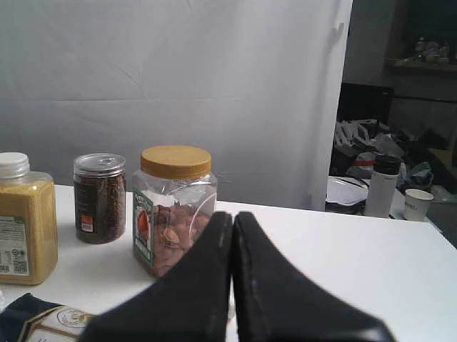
1. How far am I from the nut jar at 175,184, measured at the fingertips?
[A] 13.1 in
[B] 28.2 in
[C] 6.1 in
[D] 2.8 in
A
